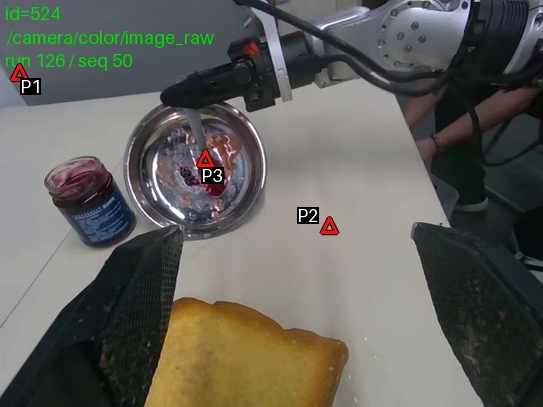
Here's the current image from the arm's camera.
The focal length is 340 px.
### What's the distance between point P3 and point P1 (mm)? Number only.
701

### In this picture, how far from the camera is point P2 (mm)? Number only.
321

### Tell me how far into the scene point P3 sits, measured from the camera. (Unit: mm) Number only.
324

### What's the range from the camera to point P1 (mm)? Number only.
745

